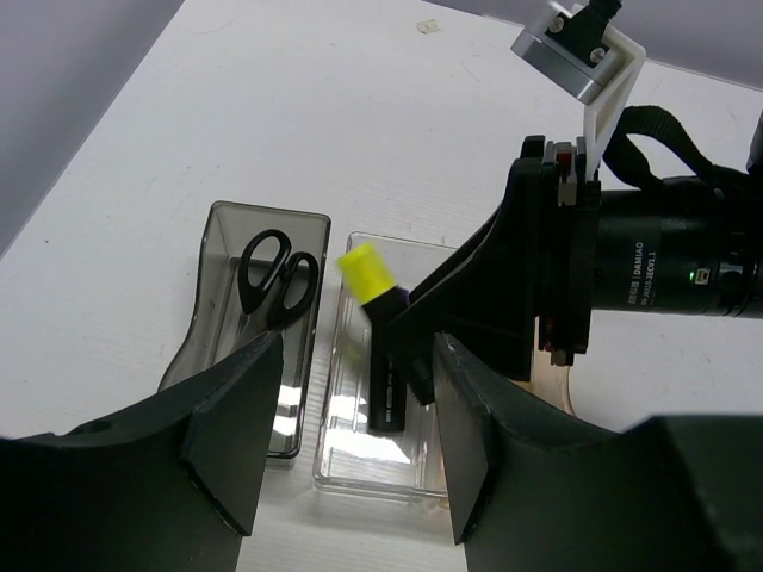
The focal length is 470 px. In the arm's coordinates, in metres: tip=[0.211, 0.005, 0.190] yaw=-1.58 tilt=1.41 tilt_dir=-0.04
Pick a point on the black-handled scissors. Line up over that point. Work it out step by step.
Black-handled scissors: pixel (277, 316)
Going straight down, the gripper lands at: (317, 452)
Error right in the image ≈ -0.035 m
Error up in the image ≈ 0.089 m
Image right, in the arm's axes = (cos(yaw), sin(yaw)) = (cos(-1.58), sin(-1.58)) = (-0.009, -1.000)
Image up, in the arm's axes = (-sin(yaw), cos(yaw)) = (1.000, -0.009)
Move = error right * image right + error up * image up = -0.035 * (-0.009, -1.000) + 0.089 * (1.000, -0.009) = (0.089, 0.034) m
Goal = tip + move = (0.211, 0.005) + (0.089, 0.034) = (0.300, 0.039) m
Length of the move = sqrt(0.089^2 + 0.034^2) = 0.095 m
Lined up already (within 0.02 m)? 0.095 >= 0.02, so no
